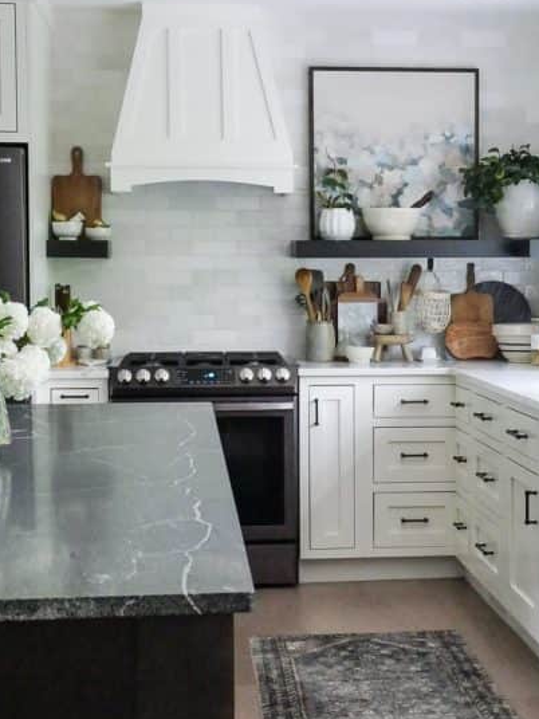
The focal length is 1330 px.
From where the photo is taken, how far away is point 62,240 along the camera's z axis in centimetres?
605

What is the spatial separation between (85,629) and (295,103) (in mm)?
4809

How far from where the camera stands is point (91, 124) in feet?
20.3

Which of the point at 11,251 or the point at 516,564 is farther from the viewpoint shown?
the point at 11,251

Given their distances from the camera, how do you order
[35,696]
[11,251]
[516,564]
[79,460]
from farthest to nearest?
[11,251]
[516,564]
[79,460]
[35,696]

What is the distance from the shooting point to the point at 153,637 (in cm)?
170

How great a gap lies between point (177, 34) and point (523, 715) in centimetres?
339

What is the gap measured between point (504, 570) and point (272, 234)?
2.16 metres

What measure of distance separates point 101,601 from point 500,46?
513 cm

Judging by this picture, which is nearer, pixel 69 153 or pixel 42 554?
pixel 42 554

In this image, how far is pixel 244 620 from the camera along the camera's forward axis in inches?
206

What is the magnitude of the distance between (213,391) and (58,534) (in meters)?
3.52

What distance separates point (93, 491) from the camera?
2.56 metres

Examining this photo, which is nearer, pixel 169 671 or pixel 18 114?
pixel 169 671

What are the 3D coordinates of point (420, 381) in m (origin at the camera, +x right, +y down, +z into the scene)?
(0.66, 0.10, 5.74)

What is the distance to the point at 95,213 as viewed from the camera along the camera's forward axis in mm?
6171

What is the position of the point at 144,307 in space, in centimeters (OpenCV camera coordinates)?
(-58, -24, 626)

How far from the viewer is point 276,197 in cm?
627

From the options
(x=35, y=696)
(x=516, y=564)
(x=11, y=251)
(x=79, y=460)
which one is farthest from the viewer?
(x=11, y=251)

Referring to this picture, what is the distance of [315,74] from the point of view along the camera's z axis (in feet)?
20.5

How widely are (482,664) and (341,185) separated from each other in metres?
2.51

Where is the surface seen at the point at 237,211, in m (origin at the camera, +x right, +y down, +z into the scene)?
(-0.15, -0.69, 6.27)

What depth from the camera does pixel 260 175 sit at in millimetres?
5915
